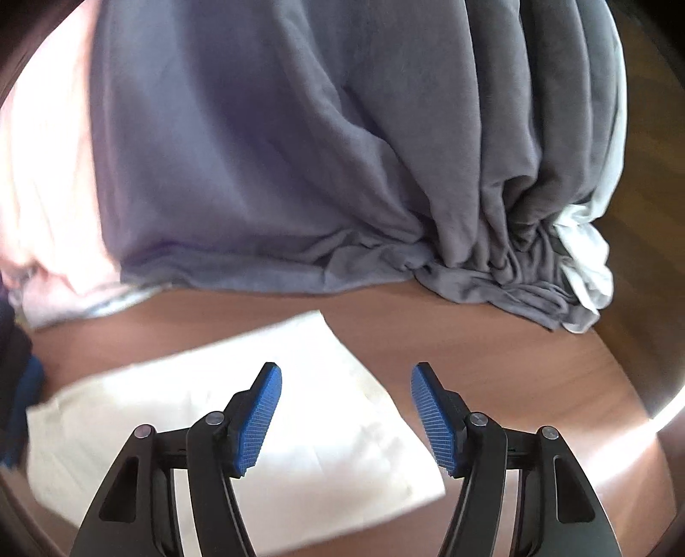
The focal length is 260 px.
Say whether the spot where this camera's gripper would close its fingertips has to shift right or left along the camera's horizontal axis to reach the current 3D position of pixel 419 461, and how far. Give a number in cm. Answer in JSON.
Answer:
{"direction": "right", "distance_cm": 5.9}

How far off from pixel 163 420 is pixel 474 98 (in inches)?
15.77

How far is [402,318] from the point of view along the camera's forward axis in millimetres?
318

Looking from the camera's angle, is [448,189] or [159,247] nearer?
[448,189]

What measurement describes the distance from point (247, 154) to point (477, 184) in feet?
0.839

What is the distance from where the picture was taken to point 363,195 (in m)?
0.297

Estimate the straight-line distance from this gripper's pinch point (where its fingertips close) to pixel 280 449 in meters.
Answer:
0.111

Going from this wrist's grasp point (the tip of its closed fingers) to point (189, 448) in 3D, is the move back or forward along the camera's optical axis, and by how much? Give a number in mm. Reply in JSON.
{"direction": "back", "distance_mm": 71}

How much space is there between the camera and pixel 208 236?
31.0cm

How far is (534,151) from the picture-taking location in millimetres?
177

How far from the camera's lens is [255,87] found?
21.9 cm

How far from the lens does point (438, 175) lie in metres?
0.237

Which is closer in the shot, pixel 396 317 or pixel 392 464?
pixel 392 464

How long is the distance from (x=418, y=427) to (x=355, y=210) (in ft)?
0.856

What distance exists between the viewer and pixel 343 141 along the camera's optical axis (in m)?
0.231

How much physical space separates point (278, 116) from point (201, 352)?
0.269m

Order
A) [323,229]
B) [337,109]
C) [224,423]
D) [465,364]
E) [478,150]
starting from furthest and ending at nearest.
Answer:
[323,229] → [465,364] → [337,109] → [478,150] → [224,423]

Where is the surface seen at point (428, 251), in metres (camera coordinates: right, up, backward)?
(0.119, 0.057, -0.353)

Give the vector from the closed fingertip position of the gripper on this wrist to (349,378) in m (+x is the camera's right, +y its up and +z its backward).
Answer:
(0.006, -0.042, -0.107)

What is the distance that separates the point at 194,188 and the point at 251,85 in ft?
0.441

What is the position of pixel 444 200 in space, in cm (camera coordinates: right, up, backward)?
(10.7, 9.6, -25.5)

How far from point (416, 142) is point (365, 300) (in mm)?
203

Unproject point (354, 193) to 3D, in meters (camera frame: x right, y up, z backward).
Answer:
(0.014, 0.116, -0.299)

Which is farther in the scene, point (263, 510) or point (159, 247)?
point (159, 247)

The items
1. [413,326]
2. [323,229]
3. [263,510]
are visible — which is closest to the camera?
[263,510]

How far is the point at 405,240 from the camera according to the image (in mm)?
356

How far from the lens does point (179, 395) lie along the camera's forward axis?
0.687 feet
